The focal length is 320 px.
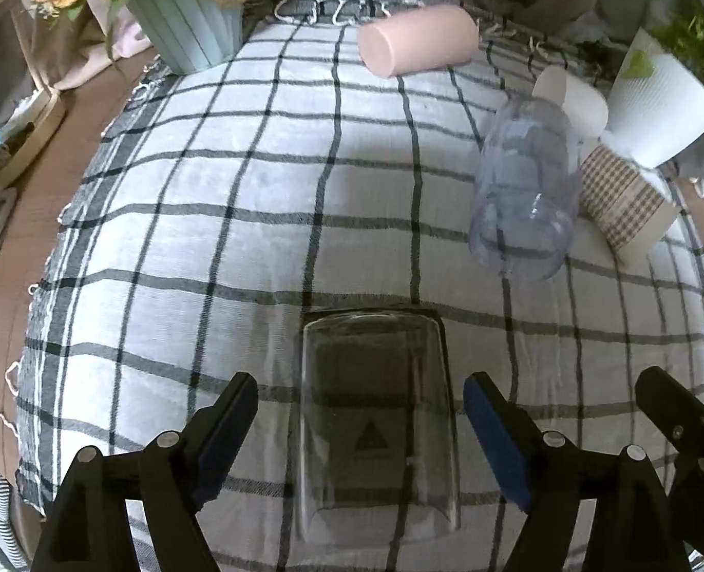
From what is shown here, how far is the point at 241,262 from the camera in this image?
182mm

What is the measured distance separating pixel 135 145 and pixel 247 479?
0.290m

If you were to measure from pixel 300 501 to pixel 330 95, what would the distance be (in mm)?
302

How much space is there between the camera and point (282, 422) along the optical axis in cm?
15.0

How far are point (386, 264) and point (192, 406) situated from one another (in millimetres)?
139

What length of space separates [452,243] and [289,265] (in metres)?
0.101

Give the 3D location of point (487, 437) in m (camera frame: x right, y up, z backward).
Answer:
(0.042, -0.047, -0.083)

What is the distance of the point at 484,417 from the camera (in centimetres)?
8.7

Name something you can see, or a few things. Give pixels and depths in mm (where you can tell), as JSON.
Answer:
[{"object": "checked tablecloth", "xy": [240, 231], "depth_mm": 190}, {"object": "clear glass cup", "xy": [376, 421]}]

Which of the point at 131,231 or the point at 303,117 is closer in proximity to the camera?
the point at 131,231

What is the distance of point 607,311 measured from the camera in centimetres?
17.6

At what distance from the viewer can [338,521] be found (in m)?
0.131

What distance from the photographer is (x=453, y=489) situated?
13.7cm

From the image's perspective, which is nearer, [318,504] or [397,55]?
[318,504]

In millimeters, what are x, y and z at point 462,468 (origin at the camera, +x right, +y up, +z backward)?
(59, -98, -142)

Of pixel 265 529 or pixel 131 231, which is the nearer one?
pixel 265 529

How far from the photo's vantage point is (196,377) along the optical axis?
15.7cm

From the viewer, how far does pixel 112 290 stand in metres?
0.173
